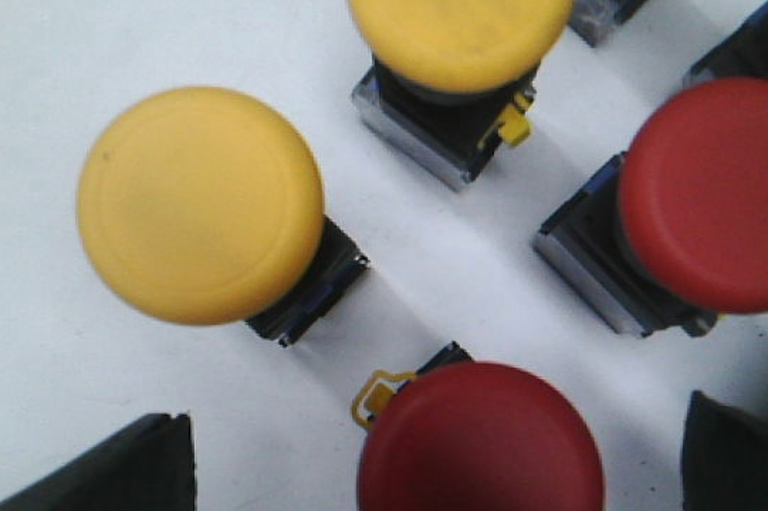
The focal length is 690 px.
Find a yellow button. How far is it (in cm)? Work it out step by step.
Position in the image: (202, 193)
Endpoints: (78, 206), (322, 206)
Span in the image = 322 − 78 = 244 px
Actual span ≈ 3.7 cm
Distance = focal length × actual span ÷ span in the image = 690 × 3.7 ÷ 244 = 10.5 cm
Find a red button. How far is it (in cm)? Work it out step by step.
Position in the image: (483, 480)
Endpoints: (358, 489), (602, 489)
Span in the image = 602 − 358 = 244 px
Actual span ≈ 3.8 cm
Distance = focal length × actual span ÷ span in the image = 690 × 3.8 ÷ 244 = 10.7 cm
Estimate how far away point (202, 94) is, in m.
0.109
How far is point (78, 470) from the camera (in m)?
0.084
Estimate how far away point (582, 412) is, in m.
0.181
